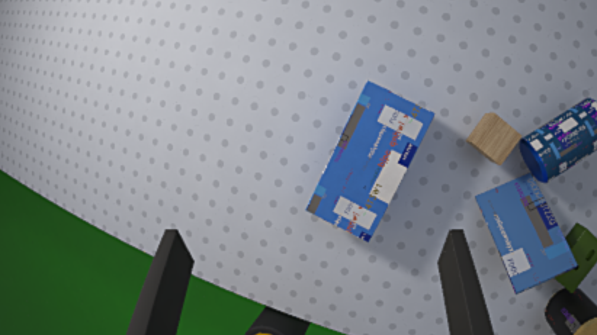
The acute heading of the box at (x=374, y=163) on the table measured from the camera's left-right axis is 65°.
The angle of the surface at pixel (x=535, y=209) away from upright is 49°.
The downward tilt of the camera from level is 73°.
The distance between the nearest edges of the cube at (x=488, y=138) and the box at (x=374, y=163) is 6 cm.
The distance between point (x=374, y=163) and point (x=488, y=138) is 14 cm.
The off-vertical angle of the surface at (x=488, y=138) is 89°.
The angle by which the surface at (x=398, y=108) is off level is 0°.
